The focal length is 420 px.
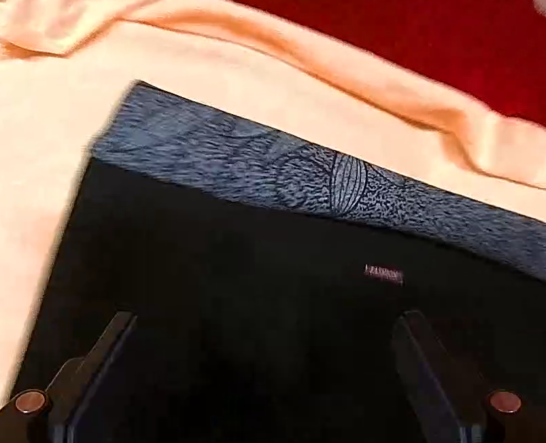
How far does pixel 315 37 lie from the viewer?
22.4cm

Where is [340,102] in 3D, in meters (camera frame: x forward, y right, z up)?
(0.225, 0.038, 0.066)

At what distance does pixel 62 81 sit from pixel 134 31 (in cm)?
4.9

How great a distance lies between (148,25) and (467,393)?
232mm

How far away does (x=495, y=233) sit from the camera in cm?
22.2

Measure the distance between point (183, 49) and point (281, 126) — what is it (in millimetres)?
70

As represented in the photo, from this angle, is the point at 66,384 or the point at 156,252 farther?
the point at 156,252

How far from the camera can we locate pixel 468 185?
0.760 feet

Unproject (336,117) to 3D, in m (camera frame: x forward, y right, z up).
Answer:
(0.223, 0.035, 0.057)

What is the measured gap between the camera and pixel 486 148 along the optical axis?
0.229 meters

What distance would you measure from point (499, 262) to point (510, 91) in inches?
4.35

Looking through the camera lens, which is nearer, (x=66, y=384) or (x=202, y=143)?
(x=66, y=384)

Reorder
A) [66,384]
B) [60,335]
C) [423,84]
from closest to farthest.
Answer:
[66,384] < [60,335] < [423,84]

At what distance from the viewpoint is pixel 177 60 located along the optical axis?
21.1 centimetres

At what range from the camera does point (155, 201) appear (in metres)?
0.193

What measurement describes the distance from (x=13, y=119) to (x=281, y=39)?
155 millimetres

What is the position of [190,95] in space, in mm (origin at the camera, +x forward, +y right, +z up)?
(209, -43, 65)

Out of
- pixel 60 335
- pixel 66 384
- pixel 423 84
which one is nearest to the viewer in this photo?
pixel 66 384

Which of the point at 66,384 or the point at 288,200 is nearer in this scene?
the point at 66,384

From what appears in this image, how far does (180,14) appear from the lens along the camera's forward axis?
0.694 ft

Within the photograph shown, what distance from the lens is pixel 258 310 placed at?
184 millimetres

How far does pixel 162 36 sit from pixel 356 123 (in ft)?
0.393

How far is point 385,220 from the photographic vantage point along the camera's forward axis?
0.213 m
